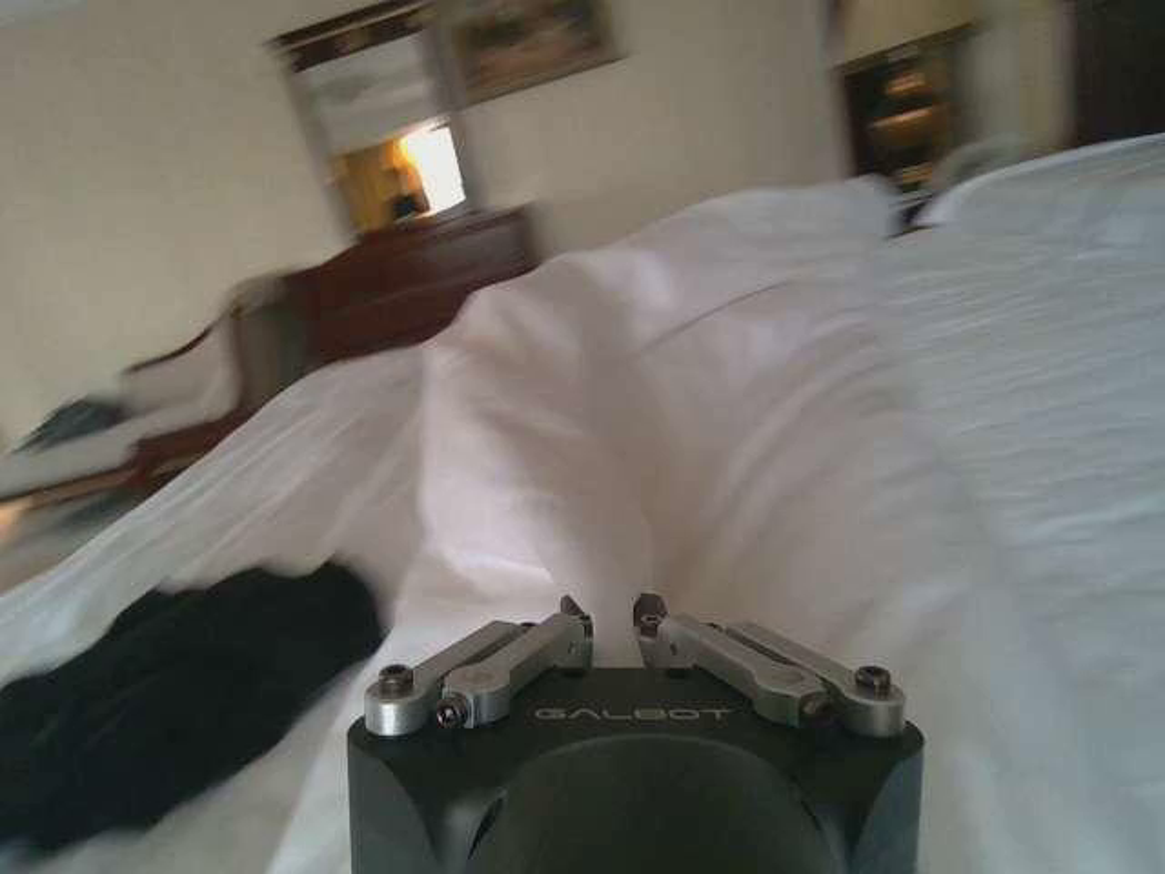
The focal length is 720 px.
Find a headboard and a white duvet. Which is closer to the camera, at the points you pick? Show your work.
Headboard: pixel (397, 286), depth ≈ 320.6 cm
White duvet: pixel (705, 414), depth ≈ 54.5 cm
Depths: 54.5 < 320.6
Answer: white duvet
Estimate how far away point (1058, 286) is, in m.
1.084
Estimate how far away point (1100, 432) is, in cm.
65.3
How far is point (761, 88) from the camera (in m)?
3.308
